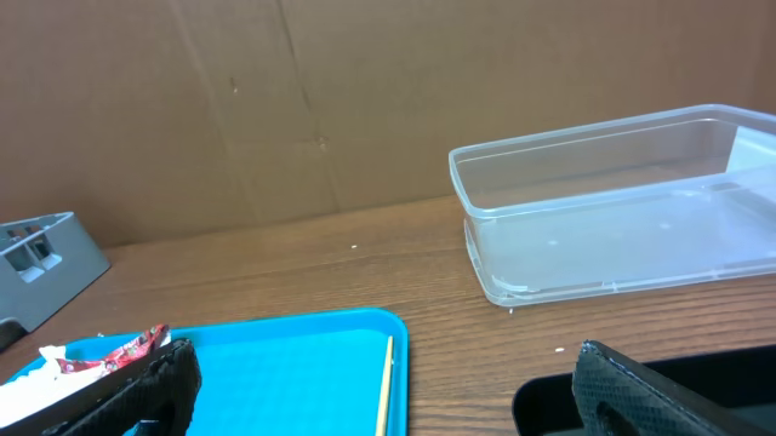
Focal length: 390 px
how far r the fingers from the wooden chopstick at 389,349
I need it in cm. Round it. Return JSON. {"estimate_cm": 26}
